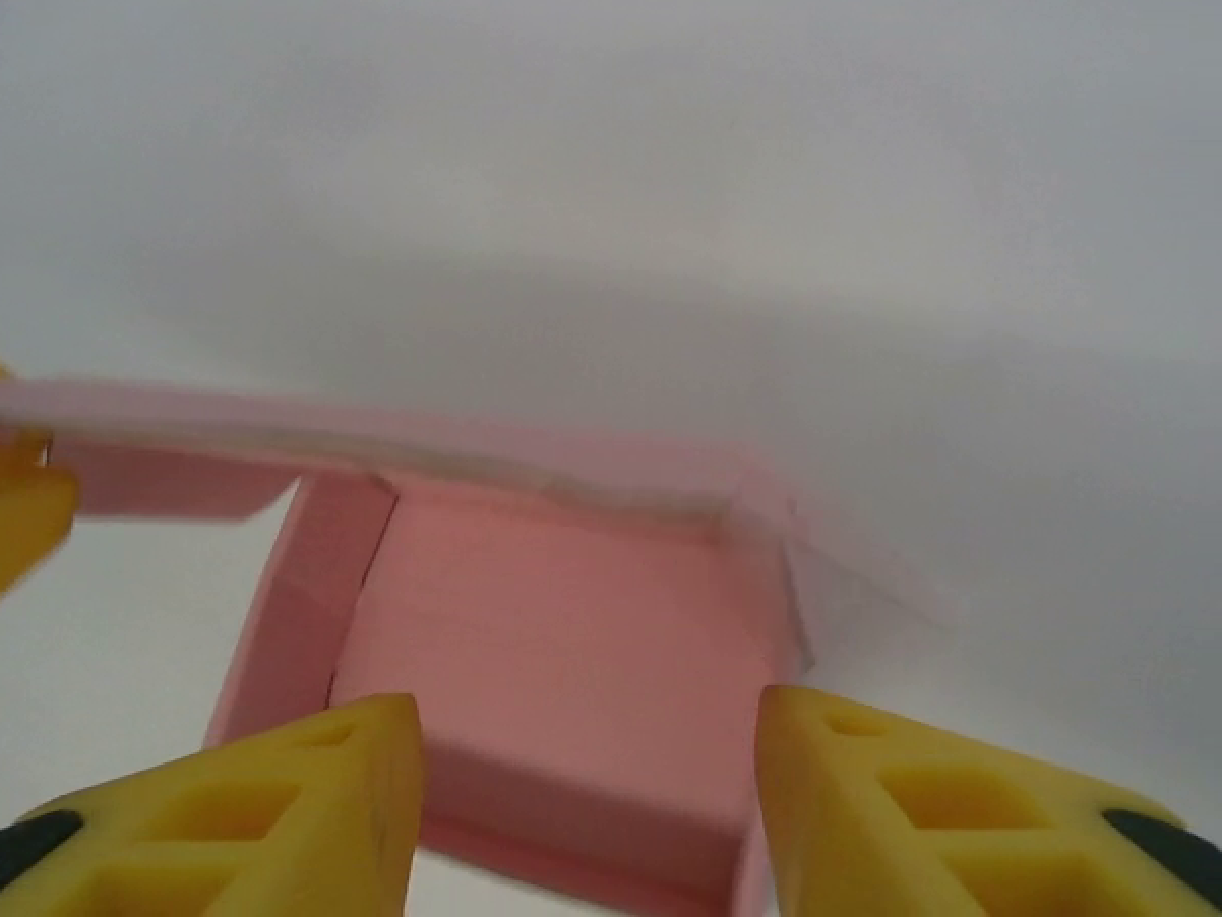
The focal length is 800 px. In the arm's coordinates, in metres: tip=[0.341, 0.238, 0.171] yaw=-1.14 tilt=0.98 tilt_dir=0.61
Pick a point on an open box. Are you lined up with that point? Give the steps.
Open box: pixel (562, 653)
Spot straight below the gripper: (728, 801)
Offset right in the image ≈ -0.047 m
Offset up in the image ≈ 0.043 m
Image right, in the arm's axes = (cos(yaw), sin(yaw)) = (cos(-1.14), sin(-1.14)) = (0.418, -0.909)
Image up, in the arm's axes = (-sin(yaw), cos(yaw)) = (0.909, 0.418)
Move = offset right · image right + offset up · image up = -0.047 · (0.418, -0.909) + 0.043 · (0.909, 0.418) = (0.019, 0.061) m
Goal = tip + move = (0.341, 0.238) + (0.019, 0.061) = (0.360, 0.299) m
Length of the move = √(0.019² + 0.061²) = 0.064 m
Lined up (within 0.02 m)? 0.064 ≥ 0.02, so no
